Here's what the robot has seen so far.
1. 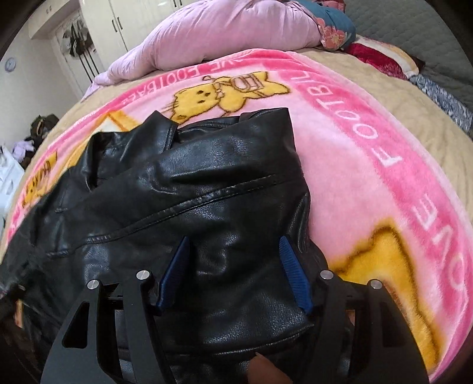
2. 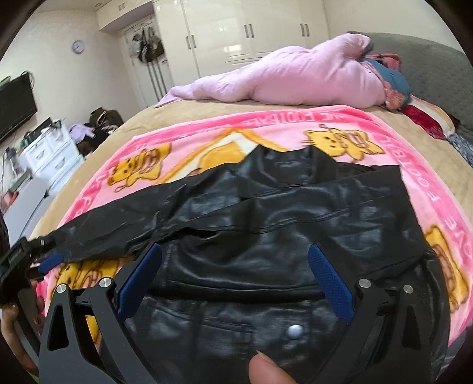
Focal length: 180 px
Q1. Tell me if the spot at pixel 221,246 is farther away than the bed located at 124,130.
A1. No

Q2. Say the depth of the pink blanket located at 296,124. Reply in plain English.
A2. Maybe 497 millimetres.

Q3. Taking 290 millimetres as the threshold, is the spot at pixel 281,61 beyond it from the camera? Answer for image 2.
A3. Yes

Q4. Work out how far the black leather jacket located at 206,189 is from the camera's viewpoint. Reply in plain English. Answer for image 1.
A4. Maybe 118 millimetres.

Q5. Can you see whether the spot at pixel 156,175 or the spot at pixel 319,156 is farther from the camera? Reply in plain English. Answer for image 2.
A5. That's the spot at pixel 156,175.

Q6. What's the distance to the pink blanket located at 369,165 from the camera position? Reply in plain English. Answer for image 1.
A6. 143 millimetres.

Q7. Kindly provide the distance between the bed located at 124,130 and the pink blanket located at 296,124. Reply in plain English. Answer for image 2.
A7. I'd say 1034 millimetres.

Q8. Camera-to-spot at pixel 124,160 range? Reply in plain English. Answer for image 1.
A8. 183 millimetres or so.

